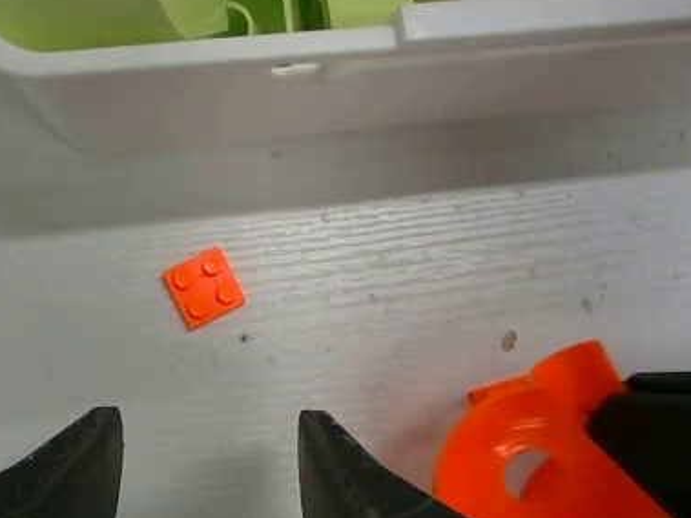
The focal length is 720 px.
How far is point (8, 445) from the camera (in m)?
0.172
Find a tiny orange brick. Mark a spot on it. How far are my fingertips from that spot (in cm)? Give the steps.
Where the fingertips would meet: at (219, 425), depth: about 14.9 cm
Tiny orange brick: at (205, 287), depth: about 17.9 cm
Ahead = object depth - fingertip depth = 17.9 - 14.9 = 3.0 cm
Right of the fingertips: about -0.5 cm
Down from the fingertips: about -3.1 cm
Distance = sqrt(ahead^2 + right^2 + down^2) = sqrt(3.0^2 + (-0.5)^2 + (-3.1)^2) = 4.3 cm
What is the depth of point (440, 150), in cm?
19.0
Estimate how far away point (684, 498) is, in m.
0.133
